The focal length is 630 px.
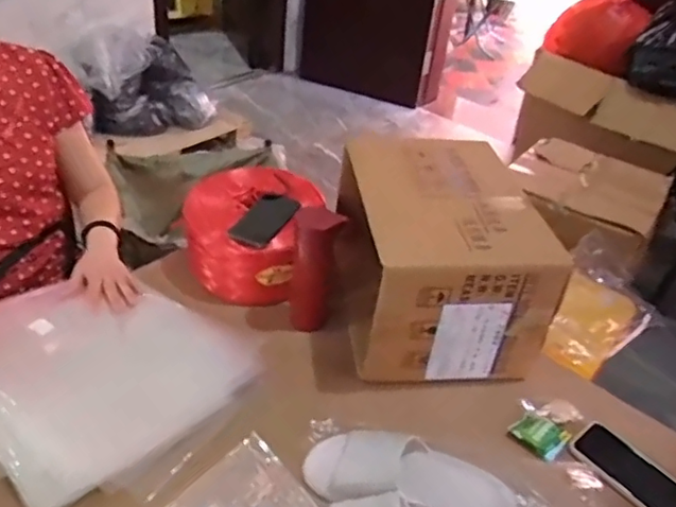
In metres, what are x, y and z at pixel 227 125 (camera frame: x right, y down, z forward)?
(-0.428, -0.496, 2.452)

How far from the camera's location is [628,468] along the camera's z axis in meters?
0.890

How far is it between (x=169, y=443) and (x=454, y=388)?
16.87 inches

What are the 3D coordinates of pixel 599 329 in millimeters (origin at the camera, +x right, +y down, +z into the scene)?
(468, 136, 1131)

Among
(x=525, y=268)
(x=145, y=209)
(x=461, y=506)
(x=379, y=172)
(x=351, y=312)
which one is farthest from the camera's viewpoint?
(x=145, y=209)

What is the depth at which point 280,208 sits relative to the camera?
1.111m

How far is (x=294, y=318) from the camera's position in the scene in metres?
1.044

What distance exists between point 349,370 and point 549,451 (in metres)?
0.313

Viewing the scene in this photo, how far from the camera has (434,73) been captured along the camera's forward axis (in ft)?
9.362

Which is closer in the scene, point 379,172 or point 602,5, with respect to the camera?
point 379,172

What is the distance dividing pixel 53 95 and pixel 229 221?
0.399 metres

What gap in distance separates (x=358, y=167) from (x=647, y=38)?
1.491m

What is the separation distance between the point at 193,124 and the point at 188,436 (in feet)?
5.830

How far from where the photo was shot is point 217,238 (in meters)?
1.060

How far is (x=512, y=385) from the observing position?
986 mm

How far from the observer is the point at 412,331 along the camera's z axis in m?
0.915

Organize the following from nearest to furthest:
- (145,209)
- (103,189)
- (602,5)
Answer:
1. (103,189)
2. (145,209)
3. (602,5)

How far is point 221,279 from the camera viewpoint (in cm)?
108.2

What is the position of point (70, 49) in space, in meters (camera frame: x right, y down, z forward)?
(-1.039, -0.794, 2.456)

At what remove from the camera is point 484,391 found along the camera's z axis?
97.8 centimetres

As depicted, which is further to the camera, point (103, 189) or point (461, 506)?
point (103, 189)

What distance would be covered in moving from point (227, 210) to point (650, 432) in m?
0.763
